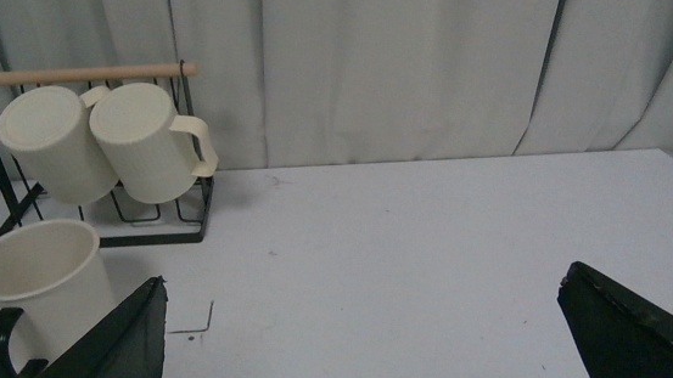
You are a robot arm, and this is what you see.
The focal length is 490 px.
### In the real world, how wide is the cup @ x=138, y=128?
My estimate is 8.3 cm.

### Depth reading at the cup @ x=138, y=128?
Close to 42.0 cm.

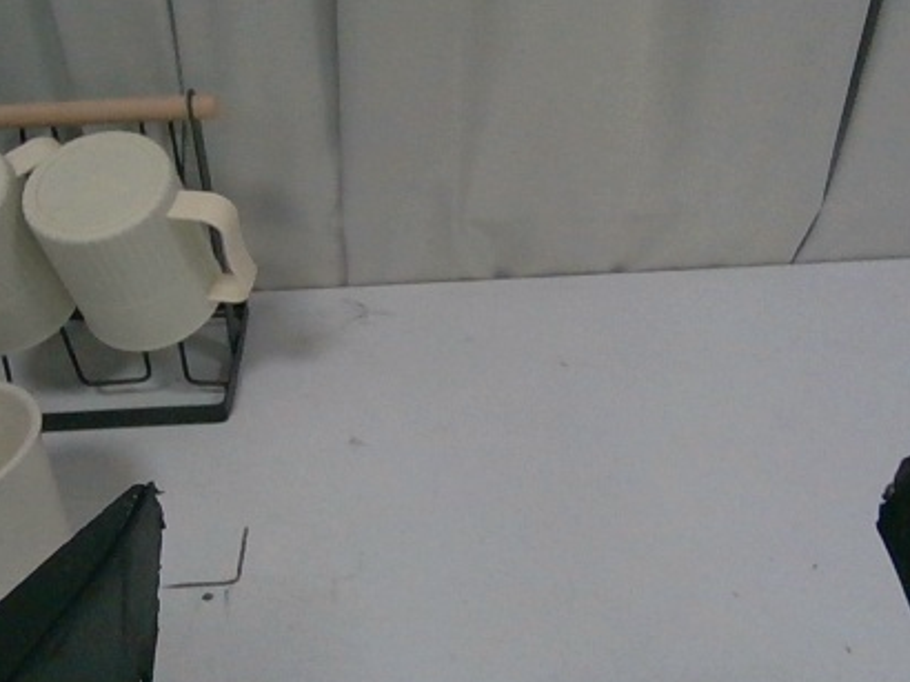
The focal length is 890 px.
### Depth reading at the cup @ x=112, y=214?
Close to 42.1 cm.

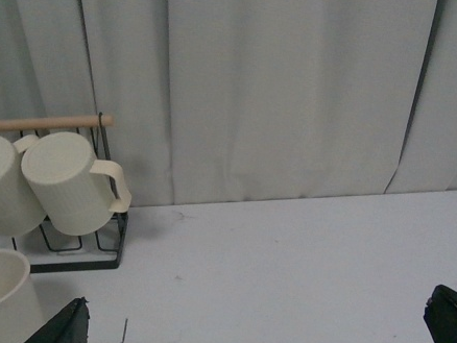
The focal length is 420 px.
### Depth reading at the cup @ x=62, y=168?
Close to 42.2 cm.

